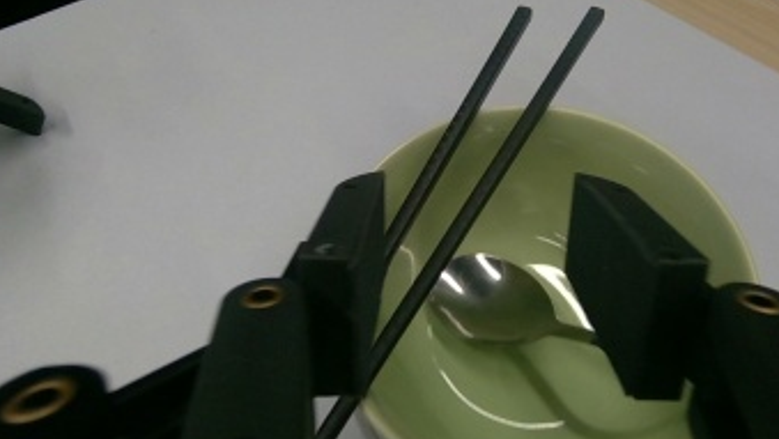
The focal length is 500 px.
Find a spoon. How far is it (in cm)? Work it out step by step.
Pixel: (488, 299)
Endpoints: (509, 343), (515, 265)
Size in pixels = sqrt((515 - 509)^2 + (343 - 265)^2) = 78 px
Physical size ≈ 2.9 cm
Depth = focal length * physical size / size in pixels = 500 * 2.9 / 78 = 18.6 cm
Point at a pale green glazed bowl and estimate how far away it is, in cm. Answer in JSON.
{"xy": [460, 396], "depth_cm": 17.8}
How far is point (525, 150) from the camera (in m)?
0.190
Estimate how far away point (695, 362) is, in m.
0.070
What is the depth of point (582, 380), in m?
0.177
